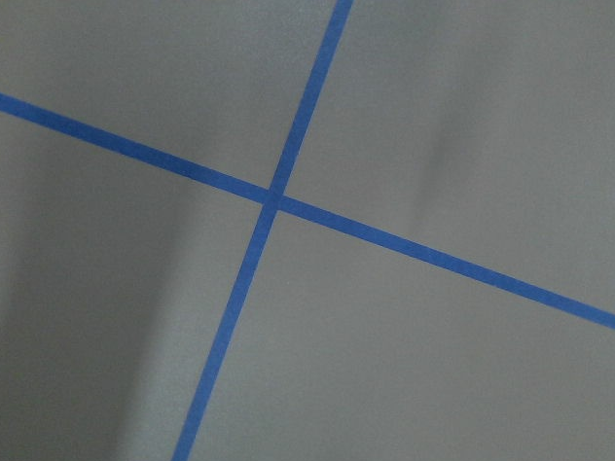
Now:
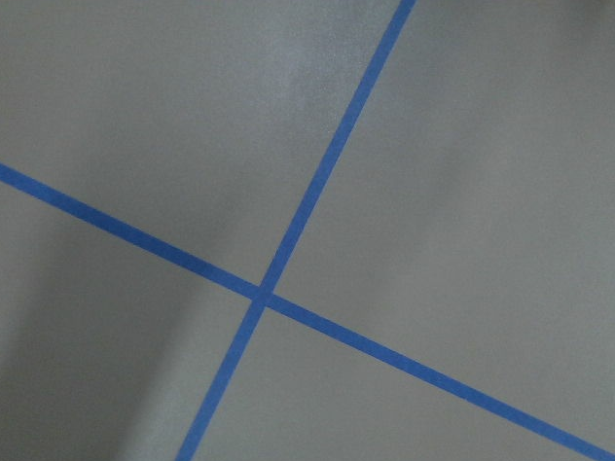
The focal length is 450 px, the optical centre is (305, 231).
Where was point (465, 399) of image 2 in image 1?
[494, 285]
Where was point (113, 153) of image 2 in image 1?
[92, 59]
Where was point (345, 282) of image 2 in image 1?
[359, 176]
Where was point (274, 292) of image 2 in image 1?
[285, 194]
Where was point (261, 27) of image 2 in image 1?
out of view
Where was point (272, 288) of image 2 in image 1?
[283, 191]
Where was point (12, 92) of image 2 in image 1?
out of view
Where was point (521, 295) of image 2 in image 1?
[549, 172]
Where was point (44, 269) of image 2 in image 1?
[42, 192]
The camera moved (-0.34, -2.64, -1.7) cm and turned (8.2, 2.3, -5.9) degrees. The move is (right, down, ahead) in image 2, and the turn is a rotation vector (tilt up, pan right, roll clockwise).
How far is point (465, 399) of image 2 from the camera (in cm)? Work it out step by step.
Same point in image 1: (494, 285)
Lens distortion: small
Corrected for the turn = (494, 285) rotated by (-8.2, -2.3, 5.9) degrees = (469, 369)
Parallax in y = 369 − 399 = -30 px
Pixels from centre = 369 − 231 = 138 px
Depth = (focal length × move down − pixels from centre × move ahead) ÷ parallax = (450 × (-2.64) − 138 × (-1.7)) ÷ (-30) = (-1188 − (-234.6)) ÷ (-30) = -953.4 ÷ (-30) = 31.8 cm
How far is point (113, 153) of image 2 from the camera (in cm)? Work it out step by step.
Same point in image 1: (92, 59)
Lens distortion: small
Corrected for the turn = (92, 59) rotated by (-8.2, -2.3, 5.9) degrees = (95, 106)
Parallax in y = 106 − 153 = -47 px
Pixels from centre = 106 − 231 = -125 px
Depth = (focal length × move down − pixels from centre × move ahead) ÷ parallax = (450 × (-2.64) − (-125) × (-1.7)) ÷ (-47) = (-1188 − 212.5) ÷ (-47) = -1400.5 ÷ (-47) = 29.8 cm
